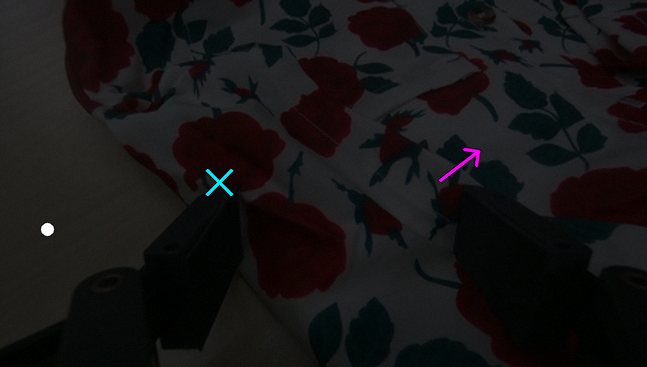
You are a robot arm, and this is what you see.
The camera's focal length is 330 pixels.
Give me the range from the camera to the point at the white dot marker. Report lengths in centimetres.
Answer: Around 10.7 centimetres
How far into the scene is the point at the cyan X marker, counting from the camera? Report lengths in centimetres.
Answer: Around 9.8 centimetres
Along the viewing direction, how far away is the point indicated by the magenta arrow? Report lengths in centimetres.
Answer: Around 11.2 centimetres
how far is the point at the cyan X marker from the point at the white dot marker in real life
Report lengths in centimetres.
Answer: Around 6.2 centimetres
